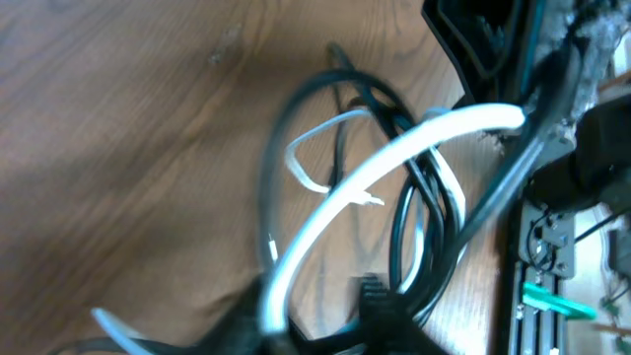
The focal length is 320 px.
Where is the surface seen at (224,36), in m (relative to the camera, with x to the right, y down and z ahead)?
(-0.131, -0.197, 0.445)

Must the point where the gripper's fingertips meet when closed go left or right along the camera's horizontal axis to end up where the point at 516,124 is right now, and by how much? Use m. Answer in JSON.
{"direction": "right", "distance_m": 0.045}

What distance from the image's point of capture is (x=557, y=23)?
0.219 ft

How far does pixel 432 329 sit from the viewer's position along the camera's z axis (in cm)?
33.2

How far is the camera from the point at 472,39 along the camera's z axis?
9.7 cm

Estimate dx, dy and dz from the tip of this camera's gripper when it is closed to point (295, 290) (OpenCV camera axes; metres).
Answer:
(-0.022, 0.081, 0.231)

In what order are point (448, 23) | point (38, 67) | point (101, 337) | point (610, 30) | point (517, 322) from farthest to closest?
1. point (38, 67)
2. point (517, 322)
3. point (101, 337)
4. point (448, 23)
5. point (610, 30)

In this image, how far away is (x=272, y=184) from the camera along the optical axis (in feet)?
1.212

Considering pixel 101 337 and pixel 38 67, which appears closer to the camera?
pixel 101 337

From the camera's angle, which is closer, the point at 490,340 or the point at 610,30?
the point at 610,30

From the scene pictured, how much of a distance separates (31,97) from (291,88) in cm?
30.1

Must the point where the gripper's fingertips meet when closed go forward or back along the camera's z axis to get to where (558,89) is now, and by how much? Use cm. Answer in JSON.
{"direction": "back", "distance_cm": 2.9}

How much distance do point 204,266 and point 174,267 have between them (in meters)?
0.029

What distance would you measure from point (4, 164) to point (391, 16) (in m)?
0.547

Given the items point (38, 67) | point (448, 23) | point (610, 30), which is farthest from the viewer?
point (38, 67)

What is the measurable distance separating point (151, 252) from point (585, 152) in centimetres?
43.3

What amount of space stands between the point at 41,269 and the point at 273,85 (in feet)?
1.039

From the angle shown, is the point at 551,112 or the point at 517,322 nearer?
the point at 551,112

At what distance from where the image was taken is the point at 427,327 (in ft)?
1.093

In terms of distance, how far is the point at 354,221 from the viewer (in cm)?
36.7

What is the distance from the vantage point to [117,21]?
427 millimetres

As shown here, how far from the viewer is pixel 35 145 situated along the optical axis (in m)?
0.341

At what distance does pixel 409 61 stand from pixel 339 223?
285 millimetres

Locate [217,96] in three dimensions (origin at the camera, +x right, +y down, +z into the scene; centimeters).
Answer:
(-12.7, -10.4, 40.4)

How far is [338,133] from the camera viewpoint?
1.352 ft

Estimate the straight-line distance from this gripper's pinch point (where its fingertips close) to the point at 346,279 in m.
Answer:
0.257

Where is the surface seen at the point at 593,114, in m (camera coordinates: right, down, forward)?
(0.263, -0.060, 0.303)
